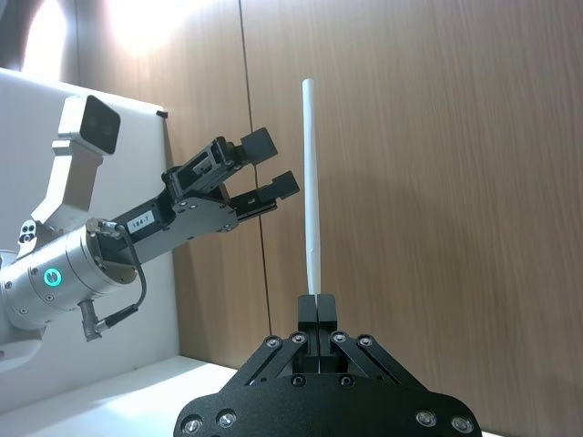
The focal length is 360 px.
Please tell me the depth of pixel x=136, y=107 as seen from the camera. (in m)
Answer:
Approx. 0.920 m
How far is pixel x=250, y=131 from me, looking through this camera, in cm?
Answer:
Approx. 75.7 cm
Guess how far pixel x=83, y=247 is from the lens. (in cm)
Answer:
Approx. 25.8 cm
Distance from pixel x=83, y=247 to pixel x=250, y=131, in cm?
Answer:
Approx. 54.3 cm
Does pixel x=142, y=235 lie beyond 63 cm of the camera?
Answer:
No
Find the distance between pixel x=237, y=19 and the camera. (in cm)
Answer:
Approx. 77.0 cm
